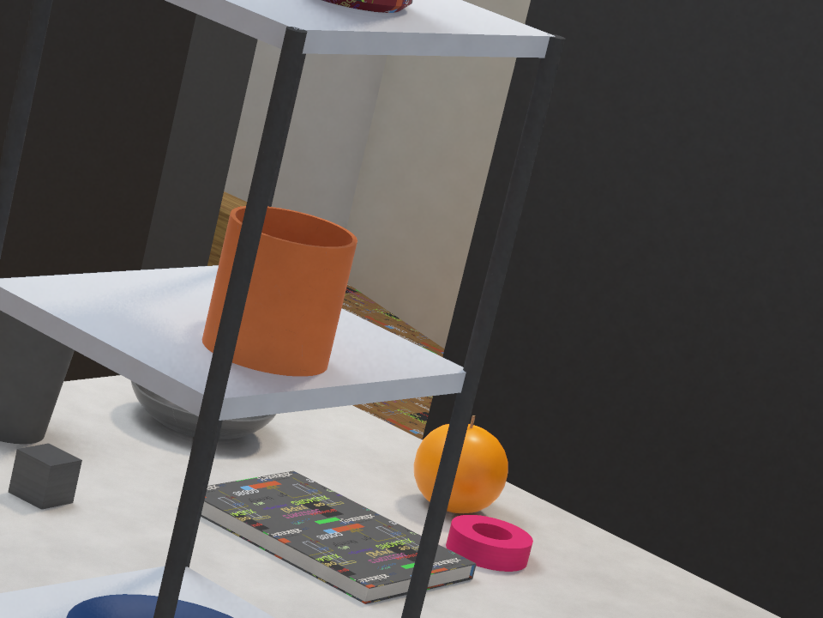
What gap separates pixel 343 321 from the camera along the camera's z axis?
6.396 feet

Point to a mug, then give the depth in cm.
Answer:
[286,293], 179.0 cm

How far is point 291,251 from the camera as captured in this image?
178.3 centimetres

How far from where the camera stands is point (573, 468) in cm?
278.4

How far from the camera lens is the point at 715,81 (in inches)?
104.63

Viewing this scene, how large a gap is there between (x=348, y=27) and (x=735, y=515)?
3.514 feet

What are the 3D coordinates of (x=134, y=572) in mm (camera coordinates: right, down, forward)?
(-191, 181, 2052)

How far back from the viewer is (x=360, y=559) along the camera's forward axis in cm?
218.3

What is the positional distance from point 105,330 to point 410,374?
0.196 meters

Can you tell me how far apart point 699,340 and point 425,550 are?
2.632 ft

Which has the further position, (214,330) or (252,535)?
(252,535)

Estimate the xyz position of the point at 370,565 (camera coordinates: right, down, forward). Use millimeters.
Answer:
(-30, 187, 2176)

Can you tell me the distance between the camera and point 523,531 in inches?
90.83

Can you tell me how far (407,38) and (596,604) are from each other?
64.5 centimetres

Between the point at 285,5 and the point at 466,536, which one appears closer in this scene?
the point at 285,5

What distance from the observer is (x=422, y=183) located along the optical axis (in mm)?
6183

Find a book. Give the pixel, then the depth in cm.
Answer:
(327, 536), 221.3 cm

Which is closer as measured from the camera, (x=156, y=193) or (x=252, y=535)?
(x=252, y=535)

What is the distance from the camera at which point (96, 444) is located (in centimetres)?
232.9
